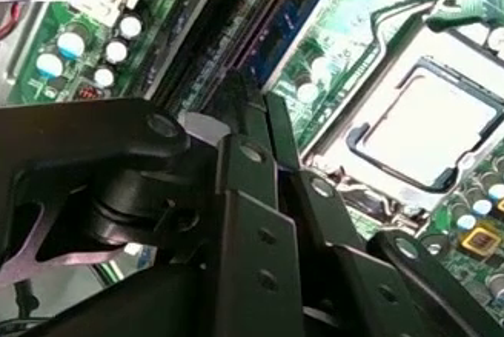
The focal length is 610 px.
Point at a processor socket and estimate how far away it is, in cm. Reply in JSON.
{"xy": [443, 100], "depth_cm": 18.3}
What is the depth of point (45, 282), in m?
0.251
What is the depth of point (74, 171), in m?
0.101
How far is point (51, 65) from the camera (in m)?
0.180
